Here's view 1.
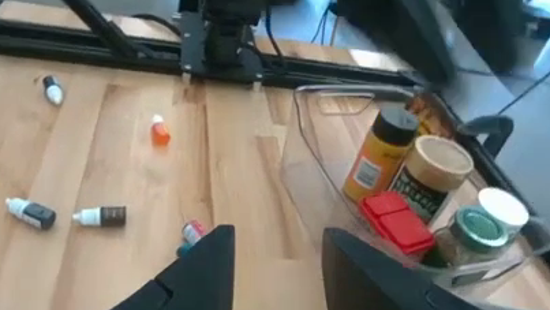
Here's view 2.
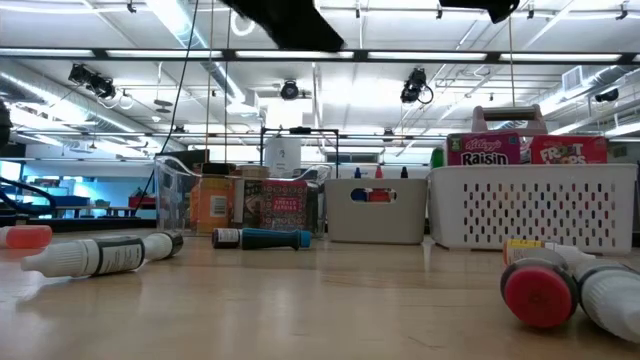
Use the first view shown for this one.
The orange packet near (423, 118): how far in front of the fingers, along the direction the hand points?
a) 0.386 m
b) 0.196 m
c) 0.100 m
a
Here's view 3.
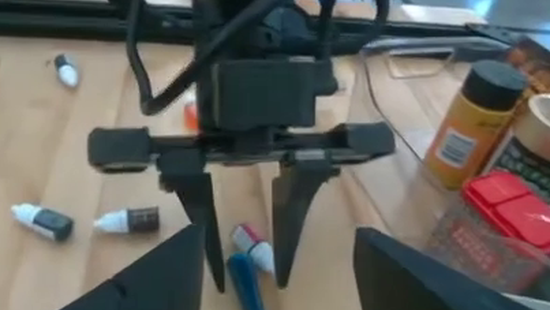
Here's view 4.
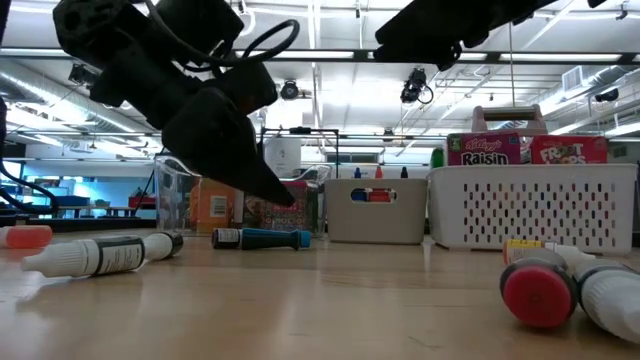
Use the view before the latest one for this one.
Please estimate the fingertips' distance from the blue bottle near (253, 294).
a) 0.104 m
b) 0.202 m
b
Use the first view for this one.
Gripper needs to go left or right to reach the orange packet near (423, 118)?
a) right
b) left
a
